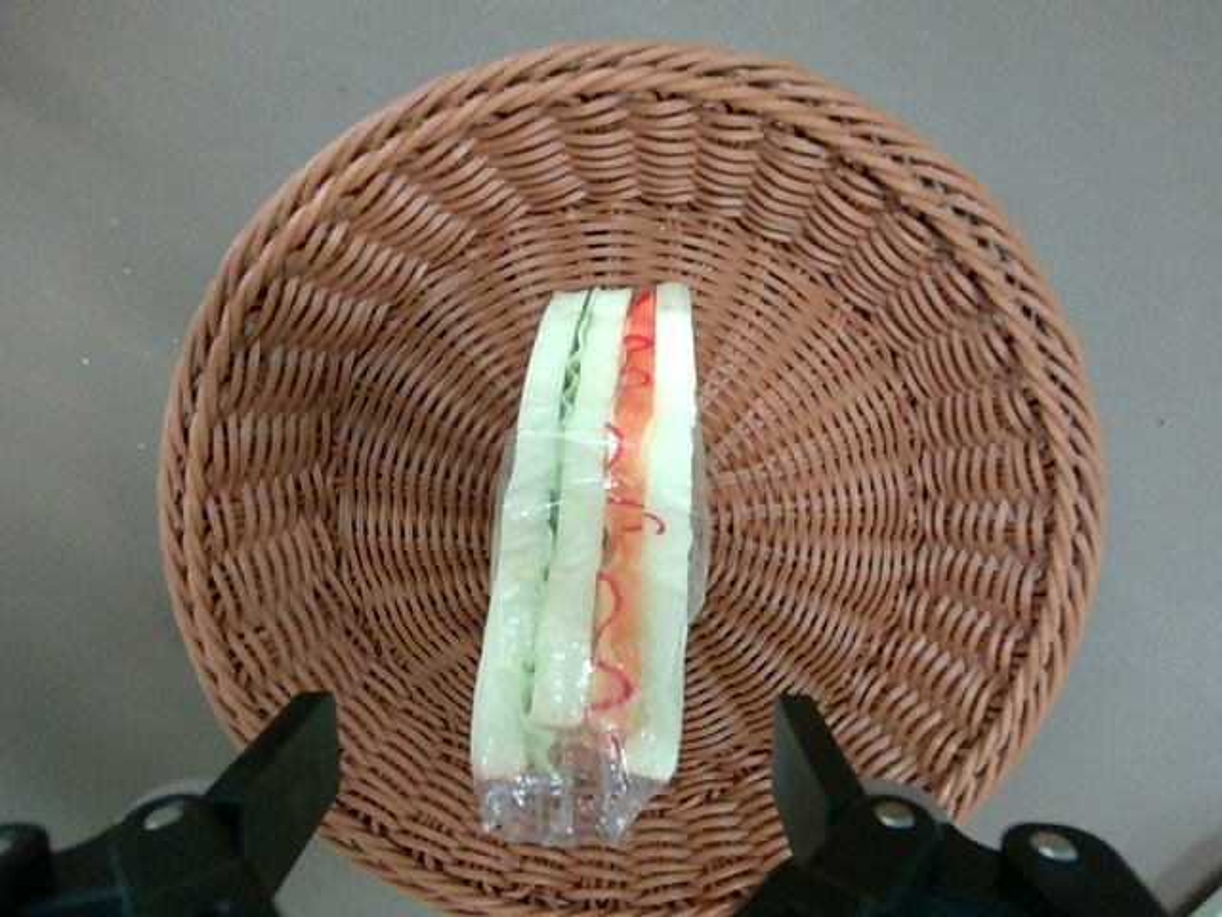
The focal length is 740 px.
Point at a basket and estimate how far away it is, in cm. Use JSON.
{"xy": [898, 421], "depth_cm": 26.0}
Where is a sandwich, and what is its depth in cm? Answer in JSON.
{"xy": [592, 554], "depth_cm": 18.4}
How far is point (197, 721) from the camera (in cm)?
30.6
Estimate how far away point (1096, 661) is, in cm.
29.4
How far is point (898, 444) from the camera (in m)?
0.26
